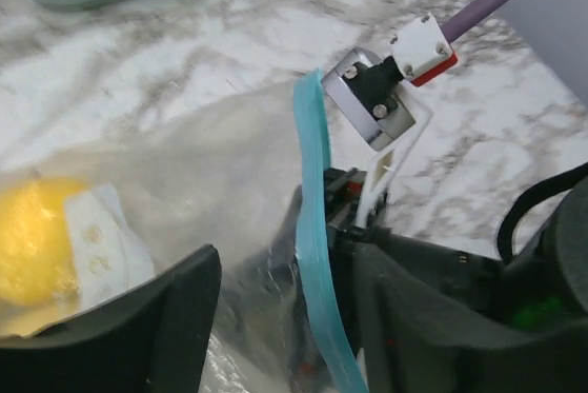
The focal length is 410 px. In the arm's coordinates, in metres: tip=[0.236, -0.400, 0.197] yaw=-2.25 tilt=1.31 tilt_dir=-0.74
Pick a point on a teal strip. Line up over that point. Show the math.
Teal strip: at (318, 259)
Where the gripper would land: (246, 323)
Gap right in the picture ≈ 0.014 m
Gap up in the picture ≈ 0.000 m
Picture right, in the arm's axes = (cos(yaw), sin(yaw)) = (cos(-2.25), sin(-2.25)) = (-0.628, -0.778)
Picture up, in the arm's axes = (-sin(yaw), cos(yaw)) = (0.778, -0.628)
Move = gap right × picture right + gap up × picture up = 0.014 × (-0.628, -0.778) + 0.000 × (0.778, -0.628) = (-0.009, -0.011) m
New position = tip + move = (0.236, -0.400) + (-0.009, -0.011) = (0.227, -0.411) m
Length of the move = √((-0.009)² + (-0.011)²) = 0.014 m
Already lined up (within 0.02 m)? 0.014 < 0.02, so yes
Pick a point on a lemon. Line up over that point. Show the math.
Lemon: at (19, 239)
Where the gripper would land: (246, 323)
Gap right in the picture ≈ -0.135 m
Gap up in the picture ≈ 0.032 m
Picture right, in the arm's axes = (cos(yaw), sin(yaw)) = (cos(-2.25), sin(-2.25)) = (-0.628, -0.778)
Picture up, in the arm's axes = (-sin(yaw), cos(yaw)) = (0.778, -0.628)
Move = gap right × picture right + gap up × picture up = -0.135 × (-0.628, -0.778) + 0.032 × (0.778, -0.628) = (0.110, 0.085) m
New position = tip + move = (0.236, -0.400) + (0.110, 0.085) = (0.346, -0.315) m
Length of the move = √(0.110² + 0.085²) = 0.139 m
Already lined up (within 0.02 m)? 0.139 ≥ 0.02, so no
